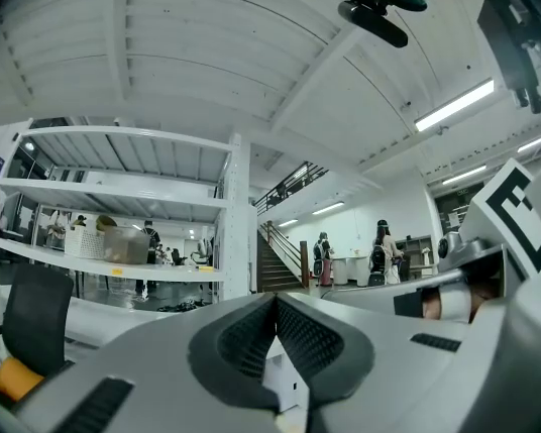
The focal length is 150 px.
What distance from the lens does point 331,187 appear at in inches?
142.78

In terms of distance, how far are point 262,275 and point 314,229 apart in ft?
7.726

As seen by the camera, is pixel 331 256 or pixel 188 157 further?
pixel 331 256

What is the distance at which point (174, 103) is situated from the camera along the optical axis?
1.416 m

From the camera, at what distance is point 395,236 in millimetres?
2921

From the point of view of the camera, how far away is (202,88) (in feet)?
4.508

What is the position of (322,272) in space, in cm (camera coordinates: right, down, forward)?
(137.0, 146.7, 375.4)

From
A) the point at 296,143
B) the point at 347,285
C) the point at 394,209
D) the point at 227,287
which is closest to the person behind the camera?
the point at 227,287

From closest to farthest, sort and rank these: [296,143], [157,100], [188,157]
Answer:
[188,157] < [157,100] < [296,143]

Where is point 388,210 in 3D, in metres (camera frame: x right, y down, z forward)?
(2.853, -0.161, 3.152)

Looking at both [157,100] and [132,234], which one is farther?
[157,100]

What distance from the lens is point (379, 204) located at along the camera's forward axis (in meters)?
3.363

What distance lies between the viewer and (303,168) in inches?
183.34

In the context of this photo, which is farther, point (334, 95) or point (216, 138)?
point (216, 138)

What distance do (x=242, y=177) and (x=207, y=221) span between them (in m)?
0.548

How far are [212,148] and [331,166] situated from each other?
7.143 feet

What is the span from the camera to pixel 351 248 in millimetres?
3826

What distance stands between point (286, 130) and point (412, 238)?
3.395 metres

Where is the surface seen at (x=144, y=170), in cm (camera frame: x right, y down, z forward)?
(-115.5, -43.3, 114.9)

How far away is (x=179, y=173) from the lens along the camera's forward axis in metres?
1.275

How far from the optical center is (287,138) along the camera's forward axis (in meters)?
2.027

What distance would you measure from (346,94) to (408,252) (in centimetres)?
328.2

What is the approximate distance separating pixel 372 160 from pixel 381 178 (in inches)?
41.48
